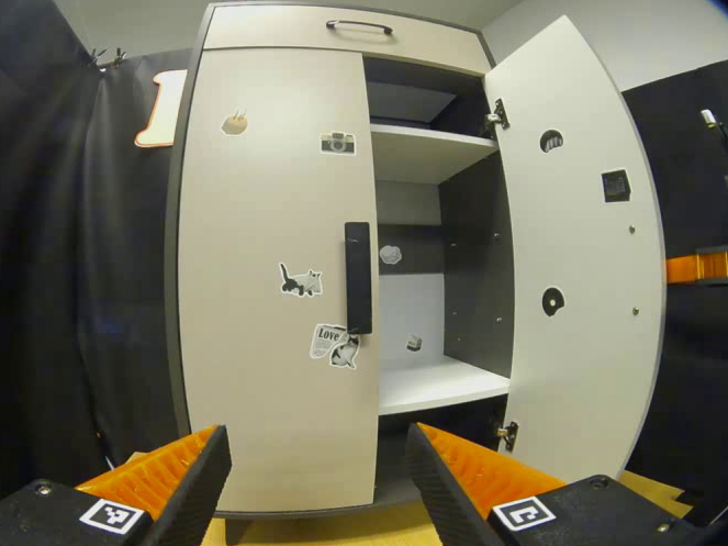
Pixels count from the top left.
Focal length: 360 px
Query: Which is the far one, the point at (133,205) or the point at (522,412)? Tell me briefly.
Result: The point at (133,205).
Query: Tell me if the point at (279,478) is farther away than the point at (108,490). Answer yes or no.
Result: yes
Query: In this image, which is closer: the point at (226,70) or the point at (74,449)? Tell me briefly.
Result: The point at (226,70), I think.
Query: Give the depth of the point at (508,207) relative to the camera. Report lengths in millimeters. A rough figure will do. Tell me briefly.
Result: The camera is 518 mm from the point at (508,207).
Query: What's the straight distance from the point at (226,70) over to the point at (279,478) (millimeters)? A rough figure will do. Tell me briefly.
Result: roughly 674 mm
